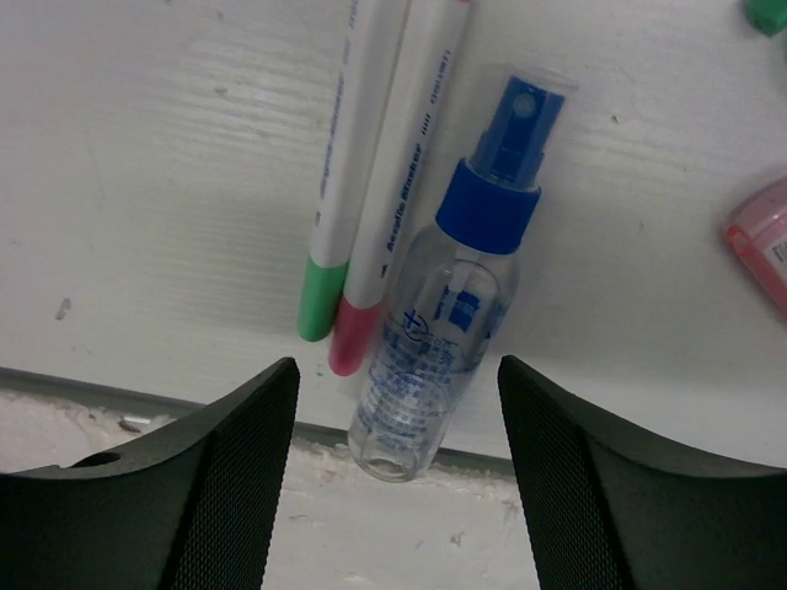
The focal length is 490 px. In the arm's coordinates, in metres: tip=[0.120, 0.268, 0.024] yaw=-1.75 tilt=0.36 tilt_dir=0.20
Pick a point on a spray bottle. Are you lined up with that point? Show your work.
Spray bottle: at (443, 332)
Going straight down, the gripper lands at: (398, 360)
Gap right in the image ~ 0.014 m
Gap up in the image ~ 0.015 m
Image right, in the arm's axes = (cos(yaw), sin(yaw)) = (cos(-1.75), sin(-1.75)) = (-0.178, -0.984)
Image up, in the arm's axes = (-sin(yaw), cos(yaw)) = (0.984, -0.178)
Move = gap right * image right + gap up * image up = 0.014 * (-0.178, -0.984) + 0.015 * (0.984, -0.178) = (0.012, -0.016) m
New position = tip + move = (0.120, 0.268) + (0.012, -0.016) = (0.132, 0.252) m
Distance to move = sqrt(0.012**2 + (-0.016)**2) = 0.02000 m
Lined up (within 0.02 m)? 0.02000 >= 0.02, so no
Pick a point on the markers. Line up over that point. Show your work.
Markers: at (400, 184)
Going straight down, the gripper lands at: (398, 360)
Gap right in the image ~ 0.000 m
Gap up in the image ~ 0.052 m
Image right, in the arm's axes = (cos(yaw), sin(yaw)) = (cos(-1.75), sin(-1.75)) = (-0.178, -0.984)
Image up, in the arm's axes = (-sin(yaw), cos(yaw)) = (0.984, -0.178)
Move = gap right * image right + gap up * image up = 0.000 * (-0.178, -0.984) + 0.052 * (0.984, -0.178) = (0.051, -0.009) m
New position = tip + move = (0.120, 0.268) + (0.051, -0.009) = (0.171, 0.259) m
Distance to move = sqrt(0.051**2 + (-0.009)**2) = 0.052 m
Lined up already (within 0.02 m)? 0.052 >= 0.02, so no
